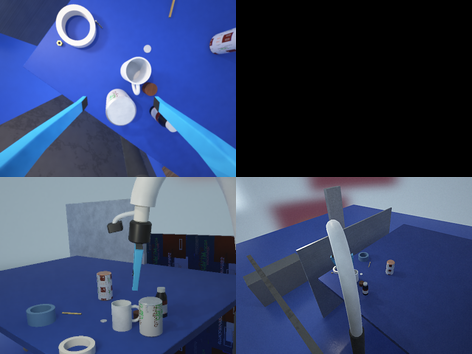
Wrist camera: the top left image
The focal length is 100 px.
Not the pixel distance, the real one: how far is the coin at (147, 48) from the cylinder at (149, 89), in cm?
About 12.9 cm.
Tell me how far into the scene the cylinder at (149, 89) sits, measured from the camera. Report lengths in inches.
About 12.5 in.
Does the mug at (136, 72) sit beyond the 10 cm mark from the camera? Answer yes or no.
Yes.
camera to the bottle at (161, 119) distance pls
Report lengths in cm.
About 28.4 cm.
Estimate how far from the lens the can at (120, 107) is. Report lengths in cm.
About 23.4 cm.
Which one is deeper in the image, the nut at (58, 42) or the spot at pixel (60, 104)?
The spot at pixel (60, 104).
